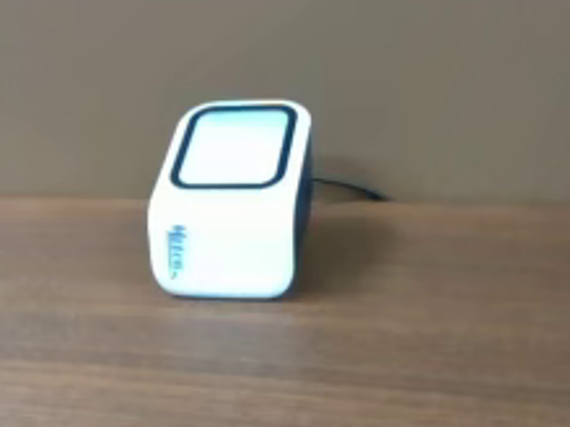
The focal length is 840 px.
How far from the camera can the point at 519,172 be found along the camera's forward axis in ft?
2.013

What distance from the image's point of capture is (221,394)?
16.81 inches

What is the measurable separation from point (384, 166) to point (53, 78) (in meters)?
0.265

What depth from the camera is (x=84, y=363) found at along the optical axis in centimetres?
46.2

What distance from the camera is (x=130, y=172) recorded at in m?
0.679

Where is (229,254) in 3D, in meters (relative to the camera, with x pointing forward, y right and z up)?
(0.505, -0.034, -0.026)

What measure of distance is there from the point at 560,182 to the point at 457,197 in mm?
72

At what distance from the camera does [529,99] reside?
59.2cm

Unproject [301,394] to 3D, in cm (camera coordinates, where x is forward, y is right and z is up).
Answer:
(42.3, 0.8, -9.3)

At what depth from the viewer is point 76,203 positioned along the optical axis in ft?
2.272

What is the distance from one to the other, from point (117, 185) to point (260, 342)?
267 mm

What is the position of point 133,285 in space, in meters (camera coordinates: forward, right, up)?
(0.547, -0.100, -0.048)

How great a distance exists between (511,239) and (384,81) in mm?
141

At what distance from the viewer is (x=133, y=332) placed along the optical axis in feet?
1.616

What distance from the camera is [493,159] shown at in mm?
614

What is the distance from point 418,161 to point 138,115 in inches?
8.51

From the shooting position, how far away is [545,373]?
1.399ft
